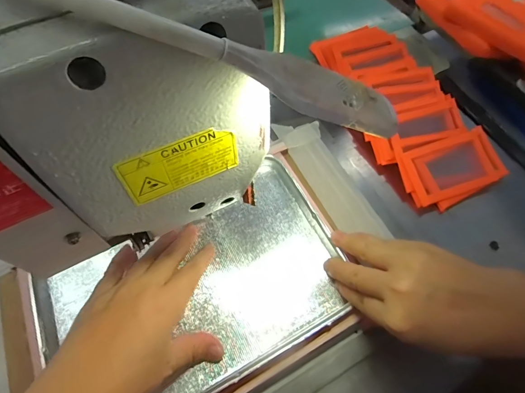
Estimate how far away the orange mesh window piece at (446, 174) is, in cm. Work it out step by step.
Edges: (407, 190), (491, 143)
Physical size ≈ 11.2 cm
Size in pixels = √((491 - 407)² + (190 - 143)²) = 96 px
Focal length ≈ 330 px
Depth = focal length · physical size / size in pixels = 330 · 11.2 / 96 = 38.5 cm
